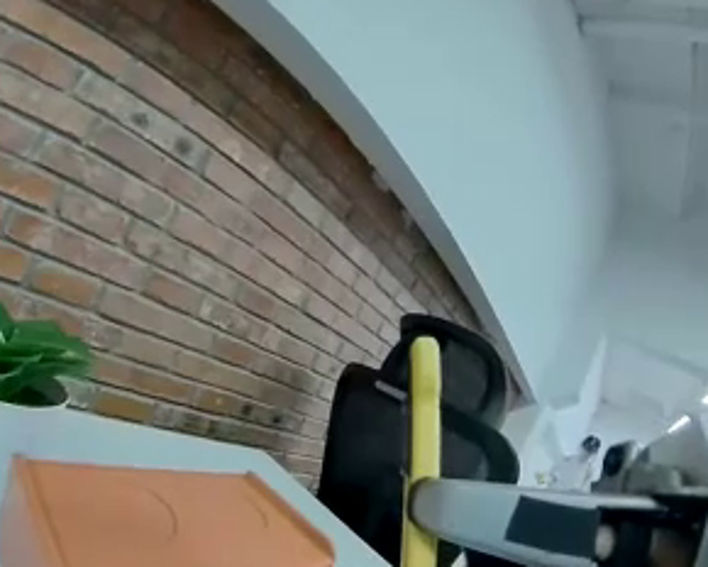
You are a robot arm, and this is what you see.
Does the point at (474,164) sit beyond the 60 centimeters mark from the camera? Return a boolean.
true
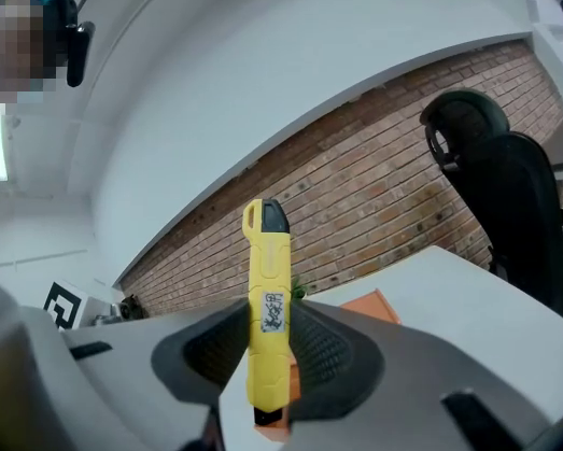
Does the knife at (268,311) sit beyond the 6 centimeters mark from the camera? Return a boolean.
true
